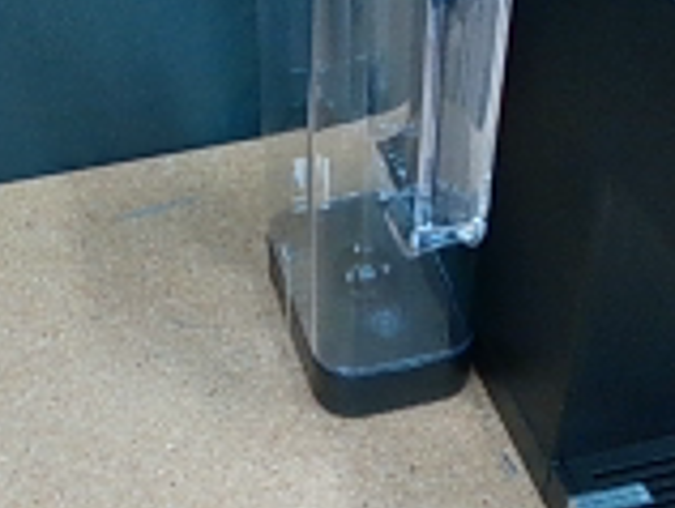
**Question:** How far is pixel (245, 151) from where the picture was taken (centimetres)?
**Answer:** Close to 75.7 cm.

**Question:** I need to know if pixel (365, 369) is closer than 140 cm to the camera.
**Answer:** Yes

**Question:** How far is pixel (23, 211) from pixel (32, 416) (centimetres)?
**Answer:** Straight line: 14.7 cm.

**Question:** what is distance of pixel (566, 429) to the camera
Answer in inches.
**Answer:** Roughly 21.6 in from the viewpoint.

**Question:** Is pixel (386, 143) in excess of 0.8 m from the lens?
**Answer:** No

